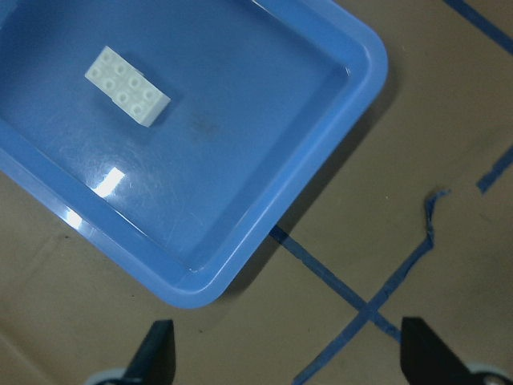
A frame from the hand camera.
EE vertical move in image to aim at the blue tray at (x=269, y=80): up
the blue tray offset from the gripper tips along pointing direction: 6 inches
